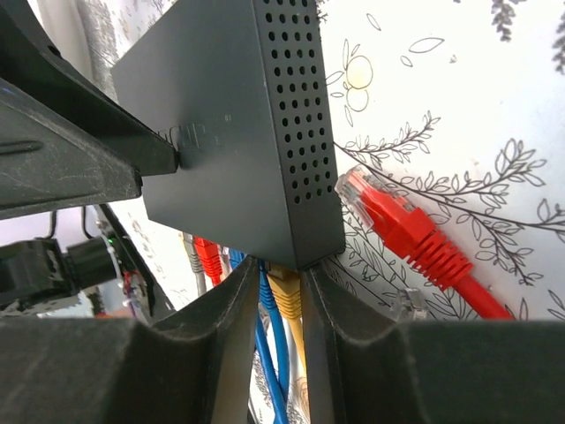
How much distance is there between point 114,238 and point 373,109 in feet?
1.447

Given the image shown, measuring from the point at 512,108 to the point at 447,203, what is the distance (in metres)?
0.028

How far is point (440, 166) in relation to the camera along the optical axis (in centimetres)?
9.4

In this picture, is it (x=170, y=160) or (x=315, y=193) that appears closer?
(x=315, y=193)

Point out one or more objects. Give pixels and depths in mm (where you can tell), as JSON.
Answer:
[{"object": "yellow plug", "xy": [284, 300], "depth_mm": 150}, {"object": "blue cable", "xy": [265, 305]}, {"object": "loose red plug", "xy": [388, 216], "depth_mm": 97}]

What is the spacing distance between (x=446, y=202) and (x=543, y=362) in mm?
69

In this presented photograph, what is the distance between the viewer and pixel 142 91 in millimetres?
185

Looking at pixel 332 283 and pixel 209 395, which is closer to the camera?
pixel 209 395

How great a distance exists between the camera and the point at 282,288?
5.78 inches

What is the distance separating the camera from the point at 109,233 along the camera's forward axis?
0.471 metres

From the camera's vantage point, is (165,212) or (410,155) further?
(165,212)

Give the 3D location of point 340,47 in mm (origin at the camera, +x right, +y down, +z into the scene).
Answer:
(18, -53, 108)

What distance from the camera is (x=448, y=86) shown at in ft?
0.284

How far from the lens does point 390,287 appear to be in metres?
0.120

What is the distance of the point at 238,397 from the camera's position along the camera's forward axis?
83 millimetres

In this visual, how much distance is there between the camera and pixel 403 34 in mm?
91

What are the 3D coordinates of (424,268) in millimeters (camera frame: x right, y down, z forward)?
(39, 15, 96)

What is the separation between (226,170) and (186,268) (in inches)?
6.69
